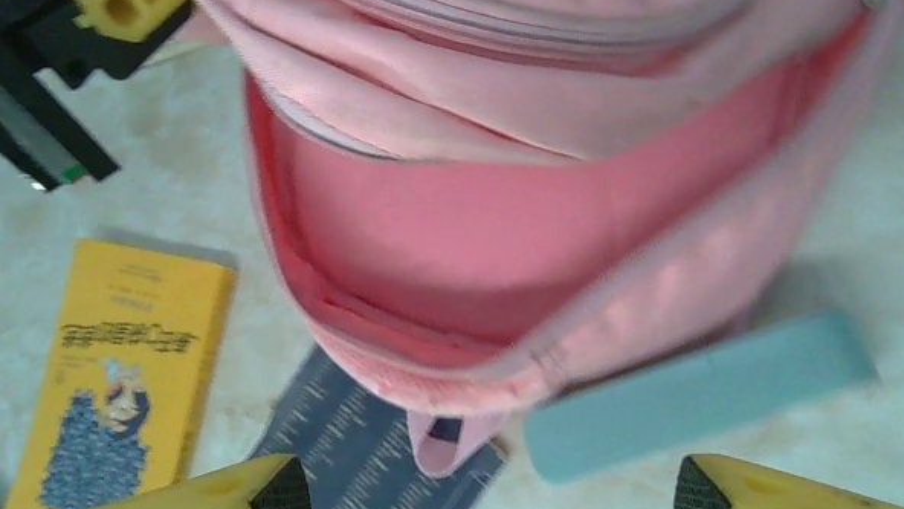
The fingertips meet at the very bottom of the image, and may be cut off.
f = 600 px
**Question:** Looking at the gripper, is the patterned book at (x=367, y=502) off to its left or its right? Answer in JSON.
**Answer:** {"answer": "left"}

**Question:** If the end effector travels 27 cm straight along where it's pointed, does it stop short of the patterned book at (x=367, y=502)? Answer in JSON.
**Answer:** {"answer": false}

